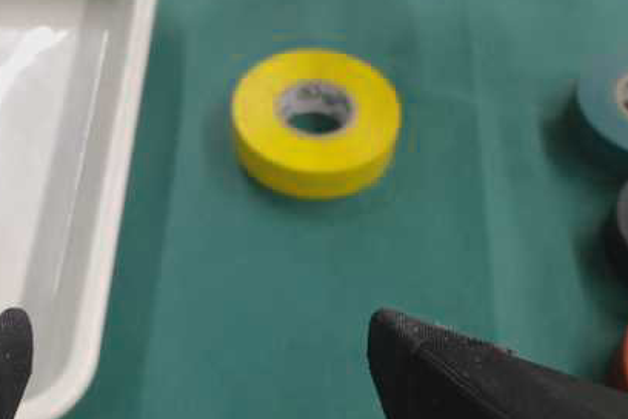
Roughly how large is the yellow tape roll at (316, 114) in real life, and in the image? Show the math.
True size ≈ 7.3 cm
Edges: (234, 124), (400, 124)
Size in the image = 400 − 234 = 166 px
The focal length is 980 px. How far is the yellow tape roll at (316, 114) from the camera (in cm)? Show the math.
Depth = focal length × true size ÷ size in the image = 980 × 7.3 ÷ 166 = 43.1 cm
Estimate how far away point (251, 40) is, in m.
0.490
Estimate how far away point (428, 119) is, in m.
0.459
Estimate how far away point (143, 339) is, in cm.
39.2
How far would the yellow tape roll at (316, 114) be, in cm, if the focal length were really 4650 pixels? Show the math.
Depth = focal length × true size ÷ size in the image = 4650 × 7.3 ÷ 166 = 204.5 cm
